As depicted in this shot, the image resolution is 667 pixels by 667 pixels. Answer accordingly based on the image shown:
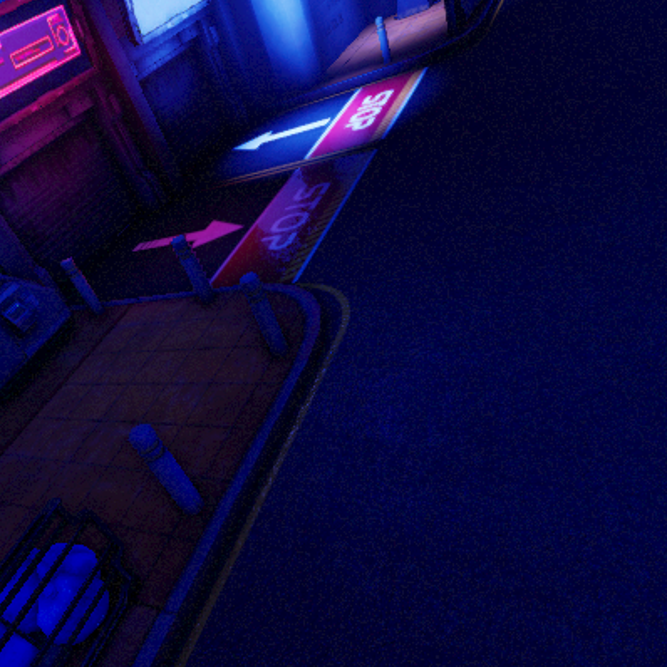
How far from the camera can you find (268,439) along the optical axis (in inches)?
212

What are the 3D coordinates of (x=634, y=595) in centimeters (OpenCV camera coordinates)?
(188, 169, 352)

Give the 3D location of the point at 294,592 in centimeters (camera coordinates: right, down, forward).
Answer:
(-32, 209, 407)

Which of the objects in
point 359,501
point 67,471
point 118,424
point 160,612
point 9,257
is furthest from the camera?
point 9,257

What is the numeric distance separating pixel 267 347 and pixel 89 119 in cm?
900

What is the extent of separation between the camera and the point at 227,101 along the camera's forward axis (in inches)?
669

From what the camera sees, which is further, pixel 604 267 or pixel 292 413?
pixel 604 267

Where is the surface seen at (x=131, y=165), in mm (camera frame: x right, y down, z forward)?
(-4948, -4010, 13115)

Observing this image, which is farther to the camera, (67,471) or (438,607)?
(67,471)

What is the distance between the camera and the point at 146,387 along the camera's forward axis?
6801 mm

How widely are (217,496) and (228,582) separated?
0.85 meters

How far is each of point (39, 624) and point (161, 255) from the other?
8.34 m

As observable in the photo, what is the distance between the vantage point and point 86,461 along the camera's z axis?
19.3 ft

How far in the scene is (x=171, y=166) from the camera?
1362 cm

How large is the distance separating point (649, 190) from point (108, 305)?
809 cm

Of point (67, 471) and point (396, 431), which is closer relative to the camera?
point (396, 431)

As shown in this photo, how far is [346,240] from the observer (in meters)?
8.84

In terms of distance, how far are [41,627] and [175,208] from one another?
36.0 feet

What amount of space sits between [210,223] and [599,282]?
7782mm

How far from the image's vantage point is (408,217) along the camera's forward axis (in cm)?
880

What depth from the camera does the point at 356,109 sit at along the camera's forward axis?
14422 millimetres

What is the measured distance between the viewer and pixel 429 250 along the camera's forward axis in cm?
779

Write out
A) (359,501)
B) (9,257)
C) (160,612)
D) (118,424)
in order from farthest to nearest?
1. (9,257)
2. (118,424)
3. (359,501)
4. (160,612)
